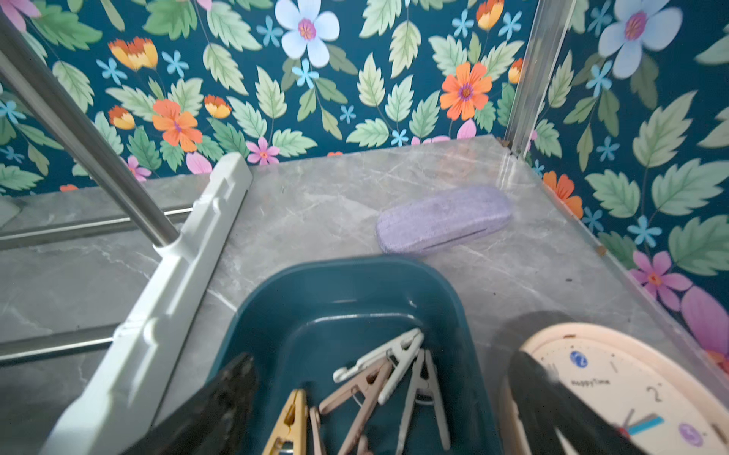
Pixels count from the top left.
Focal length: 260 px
[request] Which one's closer to the fingers, the clothespins near <379, 390> or the purple case near <442, 220>?
[reply] The clothespins
[request] am I lined up on the dark teal bin near <340, 298> to within 42 millimetres
(Y/N)
[reply] N
[request] Quick check: fingertips to the clock near <616, 378>, along the approach axis, how far, in mm? Roughly is fine. Say it as you would aloud.
[reply] Forty-three millimetres
[request] Which way must you shift to be aligned with the clock near <616, 378>: left or right?
[reply] Right
[request] if the hand moves 300 millimetres straight ahead, does it still fall short of the dark teal bin near <340, 298>
(Y/N)
[reply] N
[request] Which vertical way does the arm shift, in its camera's picture, to aim straight at the clock near <616, 378>?
[reply] Down
